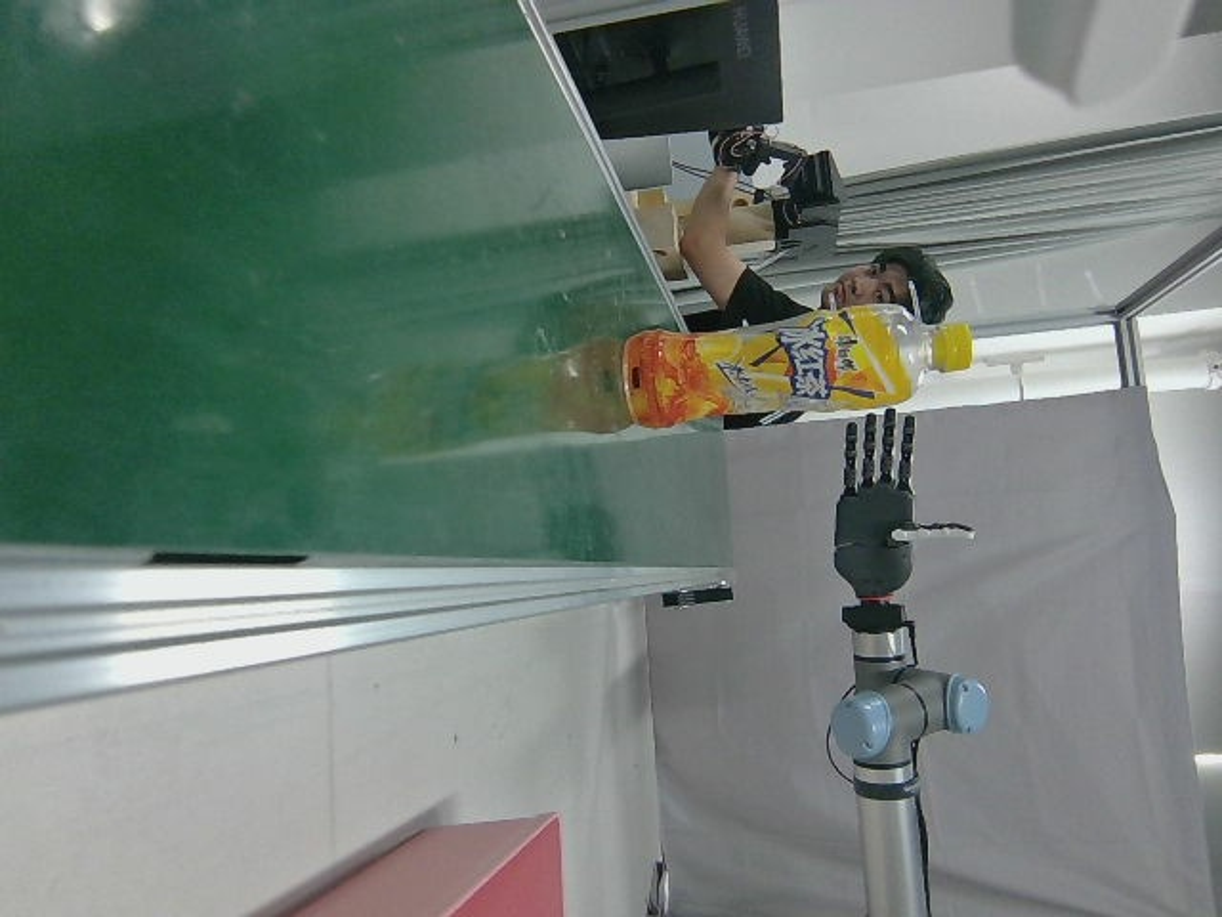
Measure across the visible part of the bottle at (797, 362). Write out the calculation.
Physical size: about 5.9 cm
Opposite edges: (794, 319), (802, 408)
Apparent size = sqrt((802 - 794)^2 + (408 - 319)^2) = 89 px
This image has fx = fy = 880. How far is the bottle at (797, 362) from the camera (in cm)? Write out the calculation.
Distance from the camera = focal length * physical size / apparent size = 880 * 5.9 / 89 = 58.3 cm
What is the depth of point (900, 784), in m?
1.095
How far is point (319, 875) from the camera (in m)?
0.536
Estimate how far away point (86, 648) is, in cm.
12.5
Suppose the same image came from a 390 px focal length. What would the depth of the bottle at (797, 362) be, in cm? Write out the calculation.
Distance from the camera = focal length * physical size / apparent size = 390 * 5.9 / 89 = 25.9 cm
